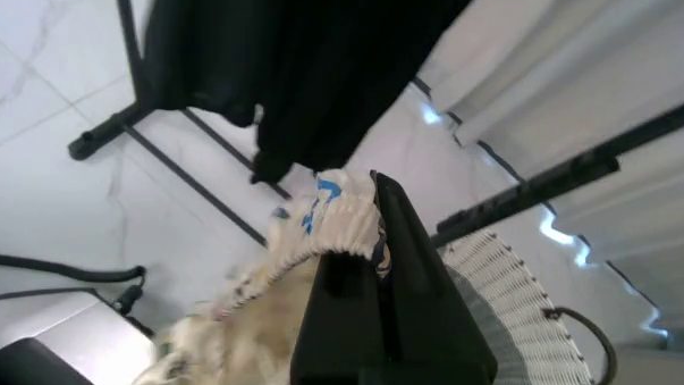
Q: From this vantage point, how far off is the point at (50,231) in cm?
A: 78.7
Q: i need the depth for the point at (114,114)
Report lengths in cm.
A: 90.2
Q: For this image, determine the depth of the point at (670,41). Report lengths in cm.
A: 85.5
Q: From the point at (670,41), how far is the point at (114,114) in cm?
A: 133.9
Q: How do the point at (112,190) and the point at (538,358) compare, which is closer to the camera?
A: point at (538,358)
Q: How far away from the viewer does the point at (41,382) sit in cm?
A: 51.1
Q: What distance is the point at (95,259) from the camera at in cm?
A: 80.0
